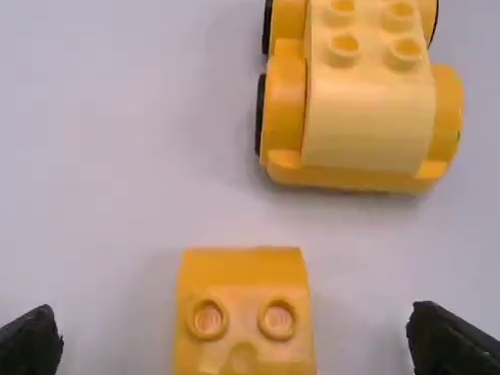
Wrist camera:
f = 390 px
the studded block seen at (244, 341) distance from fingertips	8 millimeters
